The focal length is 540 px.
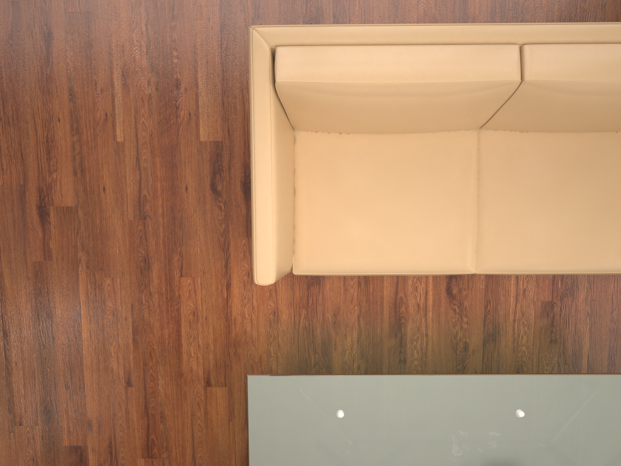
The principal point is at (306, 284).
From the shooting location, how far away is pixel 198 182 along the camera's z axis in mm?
2588

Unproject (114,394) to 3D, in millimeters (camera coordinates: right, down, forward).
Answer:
(-971, 555, 2710)

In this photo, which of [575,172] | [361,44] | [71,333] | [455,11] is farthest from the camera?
[71,333]

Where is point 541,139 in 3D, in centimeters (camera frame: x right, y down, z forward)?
(95, -59, 216)

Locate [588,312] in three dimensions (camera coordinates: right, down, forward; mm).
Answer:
(1395, 134, 2648)

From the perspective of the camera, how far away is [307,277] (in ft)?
8.65

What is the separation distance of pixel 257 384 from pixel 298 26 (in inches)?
51.5

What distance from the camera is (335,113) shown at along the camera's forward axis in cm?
192

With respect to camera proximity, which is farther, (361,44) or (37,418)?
(37,418)

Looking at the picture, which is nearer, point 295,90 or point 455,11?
point 295,90

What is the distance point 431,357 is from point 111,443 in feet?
5.54

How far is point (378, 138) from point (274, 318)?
101 cm

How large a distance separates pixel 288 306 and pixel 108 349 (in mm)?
930

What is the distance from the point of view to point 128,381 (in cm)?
270

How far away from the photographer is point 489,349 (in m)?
2.67

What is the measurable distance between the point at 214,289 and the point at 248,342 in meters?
0.31

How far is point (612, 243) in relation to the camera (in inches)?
86.1

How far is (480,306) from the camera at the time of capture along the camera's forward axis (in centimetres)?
265

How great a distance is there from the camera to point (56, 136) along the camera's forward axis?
2.57 meters

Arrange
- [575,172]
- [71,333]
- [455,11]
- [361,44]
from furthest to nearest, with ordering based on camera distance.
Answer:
[71,333] > [455,11] > [575,172] > [361,44]

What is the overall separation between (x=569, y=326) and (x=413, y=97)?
1.53 meters

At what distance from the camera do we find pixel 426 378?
2116 mm

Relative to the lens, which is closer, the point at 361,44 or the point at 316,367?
the point at 361,44
